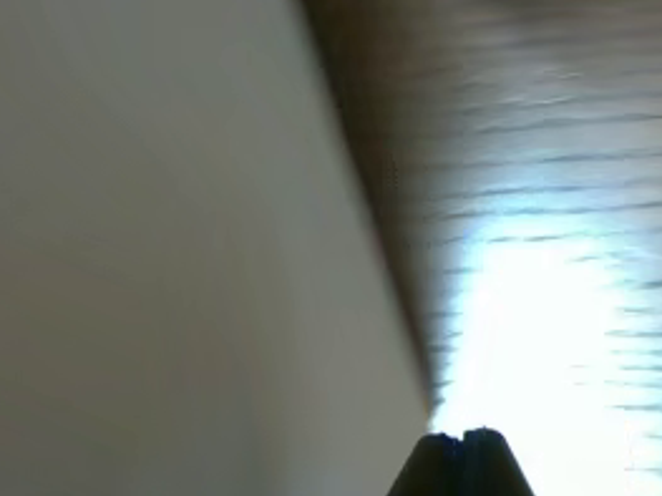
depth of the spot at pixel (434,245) 155mm
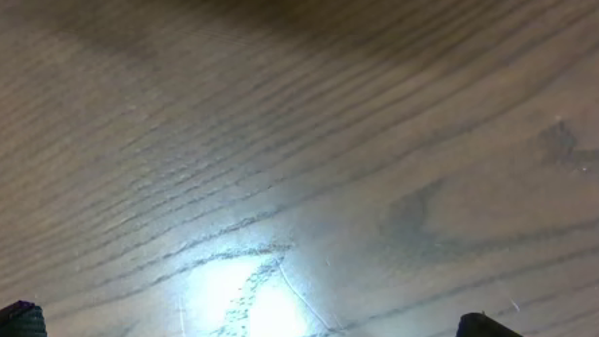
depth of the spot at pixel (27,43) 168mm
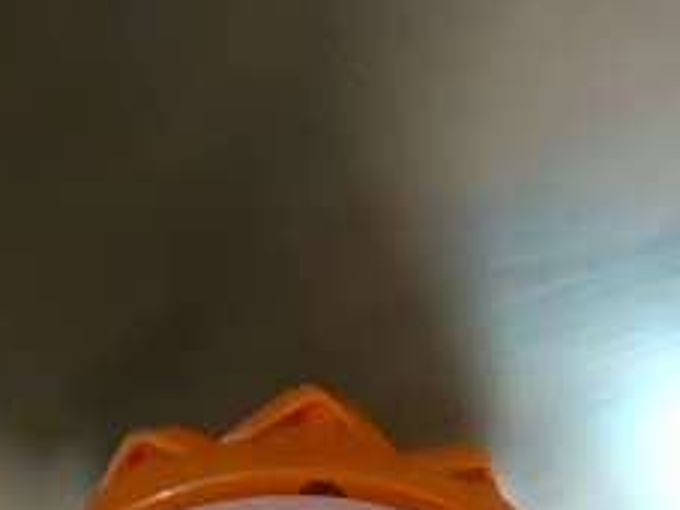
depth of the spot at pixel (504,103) 99mm
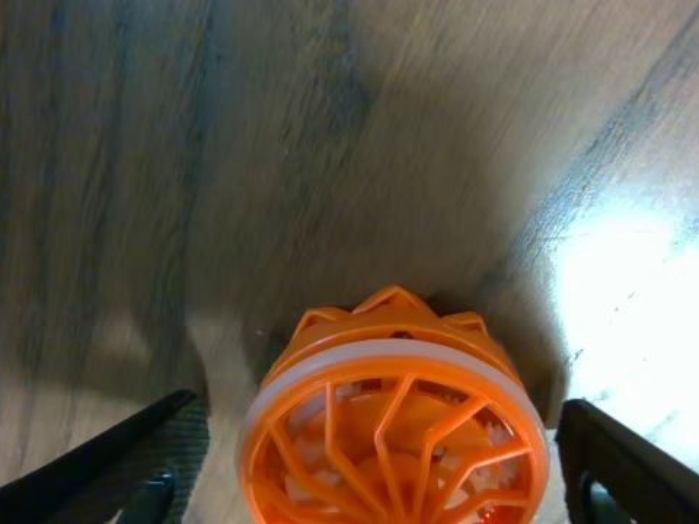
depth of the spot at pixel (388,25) 71mm
